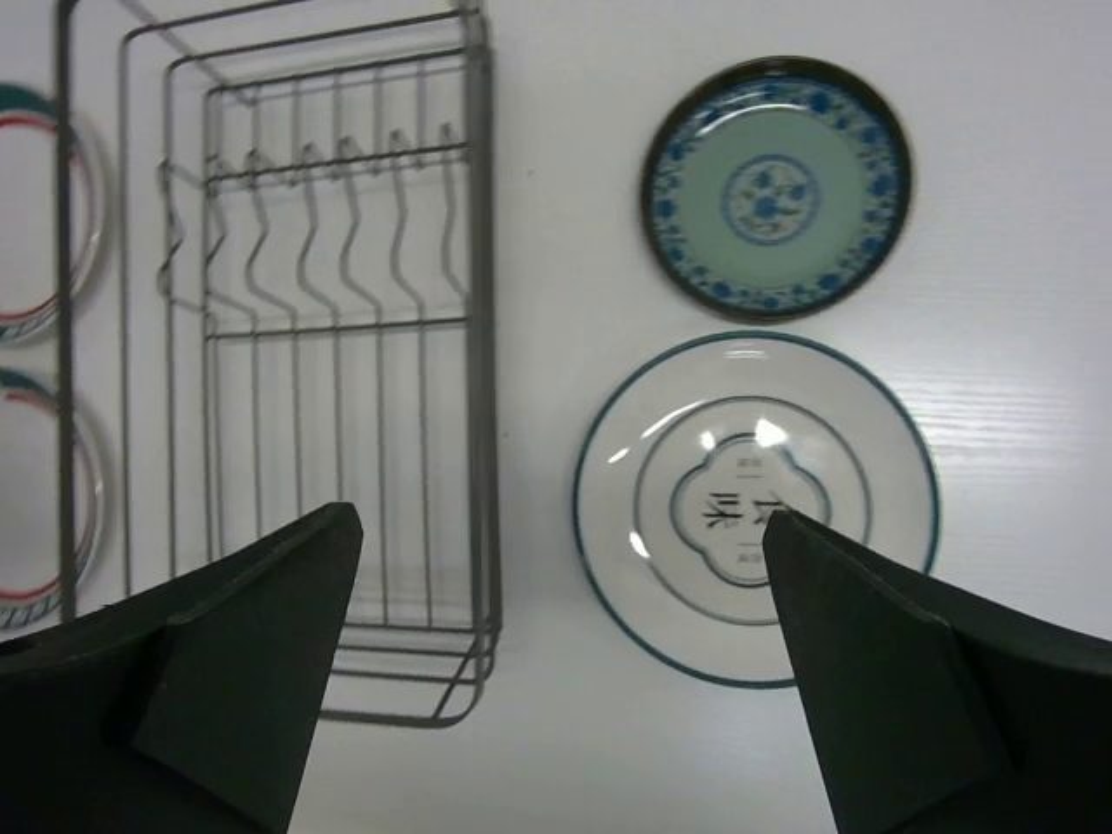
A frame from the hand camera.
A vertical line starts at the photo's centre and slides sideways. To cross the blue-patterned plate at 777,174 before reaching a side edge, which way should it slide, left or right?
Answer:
Right.
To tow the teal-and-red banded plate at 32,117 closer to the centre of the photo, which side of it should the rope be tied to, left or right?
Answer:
Right.
